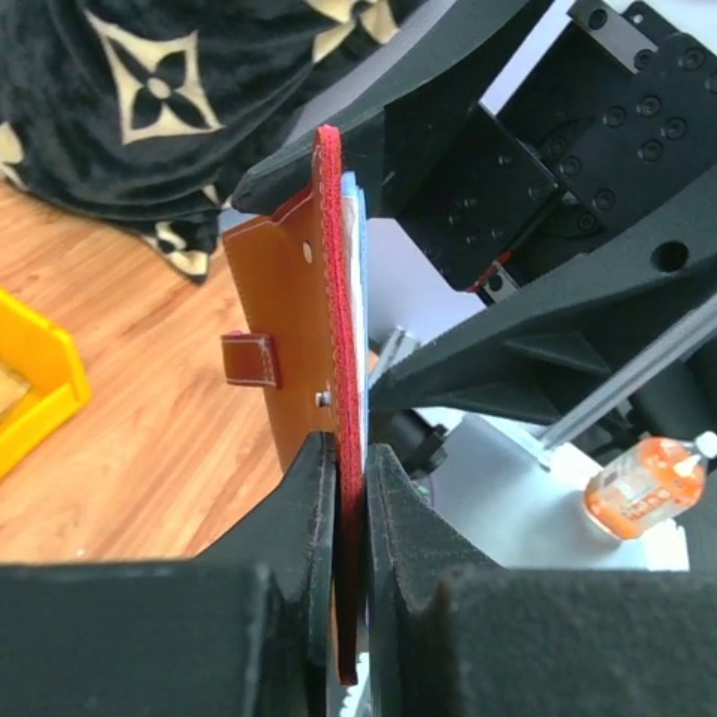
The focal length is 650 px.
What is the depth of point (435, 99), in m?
0.185
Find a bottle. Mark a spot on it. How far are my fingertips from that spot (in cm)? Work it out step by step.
Where the fingertips would meet: at (356, 445), depth ≈ 14.9 cm
Bottle: at (649, 484), depth ≈ 87.3 cm
Ahead = object depth - fingertip depth = 87.3 - 14.9 = 72.4 cm
Right of the fingertips ≈ 39.5 cm
Down from the fingertips ≈ 14.4 cm
Distance = √(ahead² + right² + down²) = √(72.4² + 39.5² + 14.4²) = 83.7 cm
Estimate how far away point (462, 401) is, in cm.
17.2
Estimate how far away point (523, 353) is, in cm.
16.4
